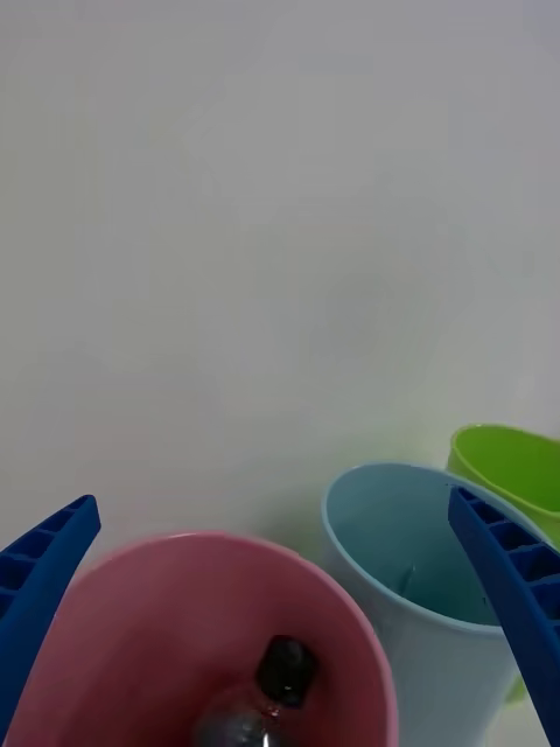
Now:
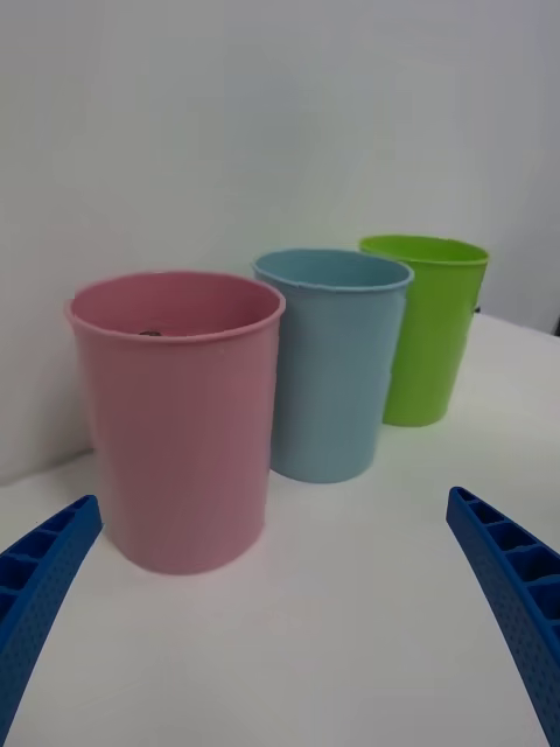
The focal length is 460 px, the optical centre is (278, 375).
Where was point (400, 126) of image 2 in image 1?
[510, 282]
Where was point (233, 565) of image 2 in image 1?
out of view
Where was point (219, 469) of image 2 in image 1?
out of view
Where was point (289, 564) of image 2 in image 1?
out of view
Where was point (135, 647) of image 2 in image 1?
out of view
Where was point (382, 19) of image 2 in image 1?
[516, 165]
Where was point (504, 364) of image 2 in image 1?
out of view
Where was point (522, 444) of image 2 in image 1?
out of view
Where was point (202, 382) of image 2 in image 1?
out of view
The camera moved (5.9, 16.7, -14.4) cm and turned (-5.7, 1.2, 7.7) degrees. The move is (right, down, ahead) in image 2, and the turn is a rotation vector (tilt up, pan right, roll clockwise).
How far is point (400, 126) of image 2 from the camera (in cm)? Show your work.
Match in image 1: (510, 282)
Lens distortion: small
Without the rotation = (510, 282) rotated by (5.7, -1.2, -7.7) degrees = (487, 204)
Parallax in x = 487 - 400 = 87 px
Pixels from centre = 487 - 278 = 209 px
Depth = (focal length * move right - pixels from centre * move ahead) / parallax = (460 * 5.9 - 209 * (-14.4)) / 87 = (2714 - (-3009.6)) / 87 = 5723.6 / 87 = 65.8 cm
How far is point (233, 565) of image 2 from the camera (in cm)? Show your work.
Match in image 1: out of view, so can't triangulate
Depth by eye: about 41.1 cm
